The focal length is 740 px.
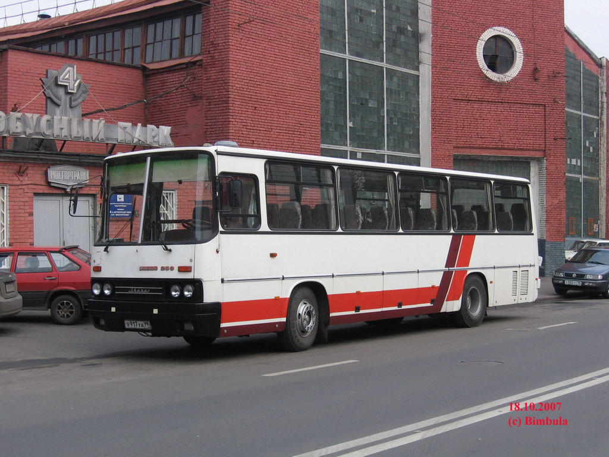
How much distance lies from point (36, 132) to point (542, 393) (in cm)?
1391

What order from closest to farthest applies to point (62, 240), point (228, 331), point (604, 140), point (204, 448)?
point (204, 448) → point (228, 331) → point (62, 240) → point (604, 140)

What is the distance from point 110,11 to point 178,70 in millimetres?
5800

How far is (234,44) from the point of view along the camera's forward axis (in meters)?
19.5

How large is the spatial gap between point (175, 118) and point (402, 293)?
10.5m

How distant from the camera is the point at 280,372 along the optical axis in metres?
9.27

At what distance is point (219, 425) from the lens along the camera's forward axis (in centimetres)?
645

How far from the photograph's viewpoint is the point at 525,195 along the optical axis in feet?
53.6

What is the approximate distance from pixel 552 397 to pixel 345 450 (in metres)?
2.92

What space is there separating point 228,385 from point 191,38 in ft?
48.0

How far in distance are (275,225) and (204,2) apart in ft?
37.6

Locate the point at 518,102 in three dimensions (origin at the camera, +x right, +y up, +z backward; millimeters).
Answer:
(7951, 4687, -27500)

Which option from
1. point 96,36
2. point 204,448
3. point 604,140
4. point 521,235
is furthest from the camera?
point 604,140

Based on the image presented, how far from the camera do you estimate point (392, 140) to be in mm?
24266

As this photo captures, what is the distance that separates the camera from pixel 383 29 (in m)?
23.6

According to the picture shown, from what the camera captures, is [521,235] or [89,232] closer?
[521,235]

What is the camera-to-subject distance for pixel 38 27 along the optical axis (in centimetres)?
2875

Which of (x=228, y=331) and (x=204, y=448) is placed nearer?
(x=204, y=448)

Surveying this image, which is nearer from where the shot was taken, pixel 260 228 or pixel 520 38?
pixel 260 228

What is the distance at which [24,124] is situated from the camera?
1747 centimetres

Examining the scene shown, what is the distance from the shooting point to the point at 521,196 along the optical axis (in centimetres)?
1622

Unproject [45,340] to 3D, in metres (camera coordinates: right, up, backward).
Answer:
(-4.49, -1.93, -12.86)

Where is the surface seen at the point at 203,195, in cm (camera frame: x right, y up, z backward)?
(-135, 44, -984)
